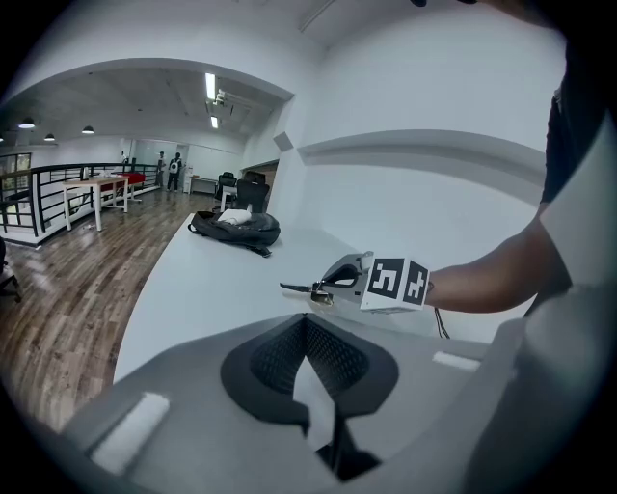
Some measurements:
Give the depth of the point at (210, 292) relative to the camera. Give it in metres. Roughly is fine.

~0.29m.

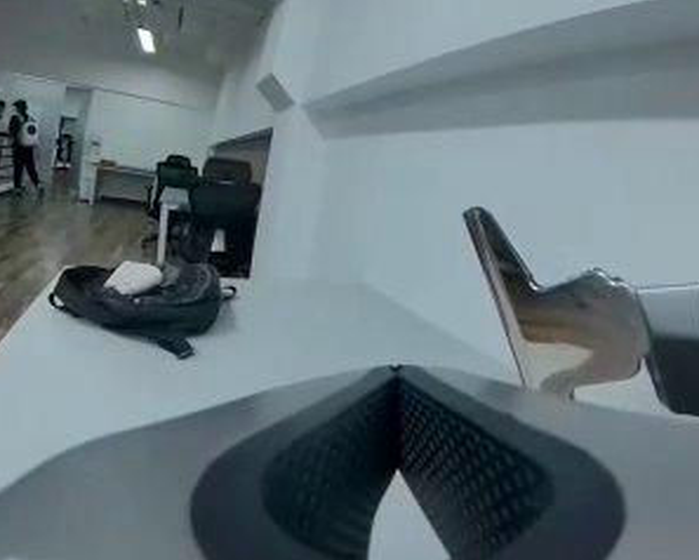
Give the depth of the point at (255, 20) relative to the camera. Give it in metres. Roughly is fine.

~3.51m.

